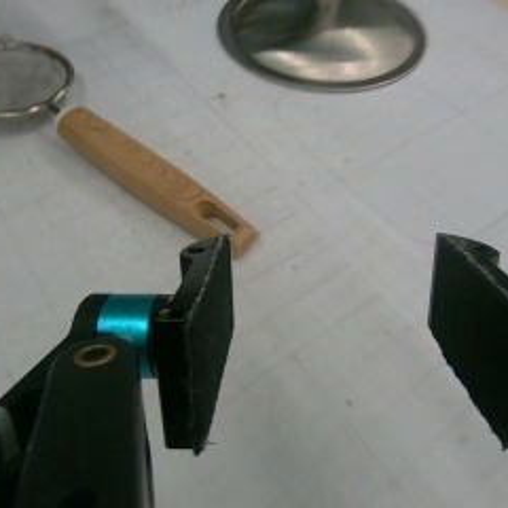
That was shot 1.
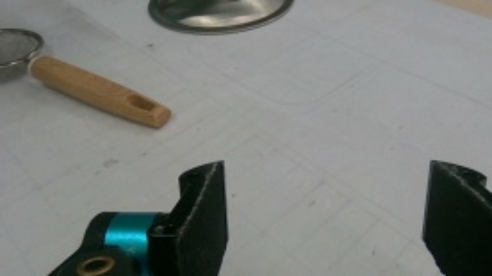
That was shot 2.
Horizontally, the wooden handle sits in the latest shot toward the left.
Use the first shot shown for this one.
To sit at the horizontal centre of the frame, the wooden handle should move right.
